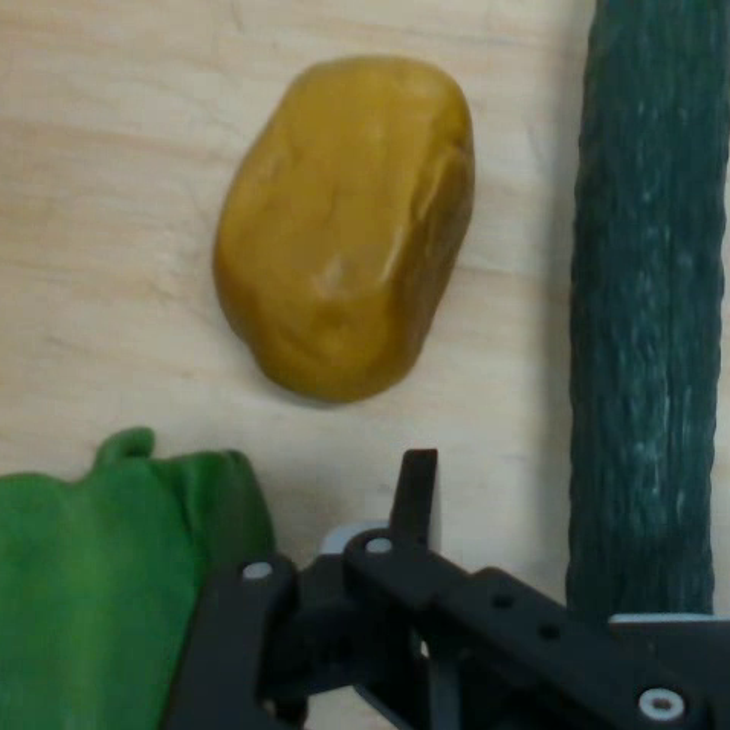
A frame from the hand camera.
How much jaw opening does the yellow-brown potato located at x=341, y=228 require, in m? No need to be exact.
Somewhere near 0.06 meters.

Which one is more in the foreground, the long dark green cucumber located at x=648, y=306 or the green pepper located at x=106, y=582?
The green pepper is closest.

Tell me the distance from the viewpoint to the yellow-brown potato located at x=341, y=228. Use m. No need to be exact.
It's roughly 0.22 meters from the lens.

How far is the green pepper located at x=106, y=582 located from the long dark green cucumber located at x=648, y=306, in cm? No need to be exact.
Just about 14 centimeters.

